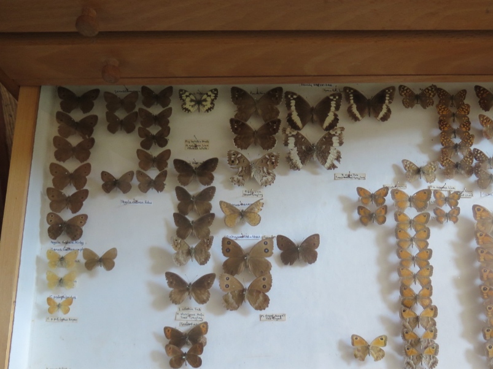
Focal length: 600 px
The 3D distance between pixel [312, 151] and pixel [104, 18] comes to 0.245 m.
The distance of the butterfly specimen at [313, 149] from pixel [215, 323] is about 0.215 m.
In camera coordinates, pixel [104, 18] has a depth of 0.554 m.
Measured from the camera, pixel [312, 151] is 0.663 m away.
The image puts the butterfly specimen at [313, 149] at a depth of 0.664 m.
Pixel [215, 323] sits 0.631 m from the camera.
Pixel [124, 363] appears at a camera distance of 0.623 m.
